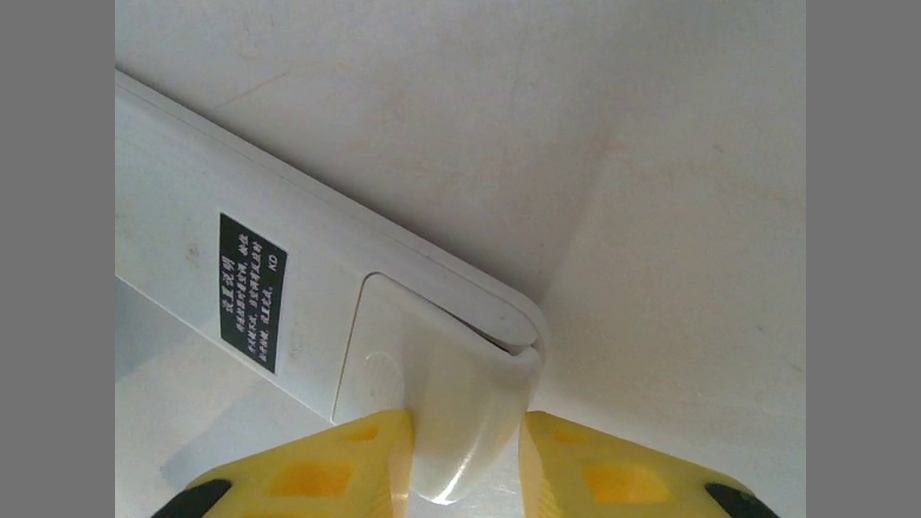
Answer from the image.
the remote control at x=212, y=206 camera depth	9.2 cm
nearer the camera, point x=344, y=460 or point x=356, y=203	point x=344, y=460
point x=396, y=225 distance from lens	9.0 cm
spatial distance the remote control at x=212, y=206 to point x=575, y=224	7.0 cm
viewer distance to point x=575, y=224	8.1 cm
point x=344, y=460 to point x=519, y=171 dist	5.5 cm
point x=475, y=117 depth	8.0 cm
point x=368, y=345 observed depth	8.5 cm
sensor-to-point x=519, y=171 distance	8.1 cm
